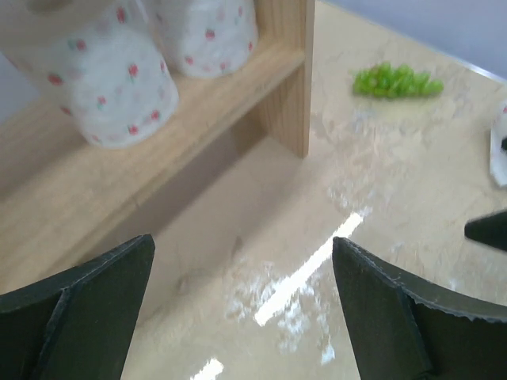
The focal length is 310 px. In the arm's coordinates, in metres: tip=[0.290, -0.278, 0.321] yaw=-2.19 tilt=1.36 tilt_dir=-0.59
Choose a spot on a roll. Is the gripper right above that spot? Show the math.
Roll: pixel (210, 36)
Where the gripper would land: (281, 322)
Error right in the picture ≈ -0.042 m
Error up in the picture ≈ 0.219 m
Picture right, in the arm's axes = (cos(yaw), sin(yaw)) = (cos(-2.19), sin(-2.19)) = (-0.580, -0.814)
Picture up, in the arm's axes = (-sin(yaw), cos(yaw)) = (0.814, -0.580)
Move = error right · picture right + error up · picture up = -0.042 · (-0.580, -0.814) + 0.219 · (0.814, -0.580) = (0.203, -0.093) m
Goal = tip + move = (0.290, -0.278) + (0.203, -0.093) = (0.493, -0.371) m
Length of the move = √(0.203² + (-0.093)²) = 0.223 m
Lined up (within 0.02 m)? 0.223 ≥ 0.02, so no
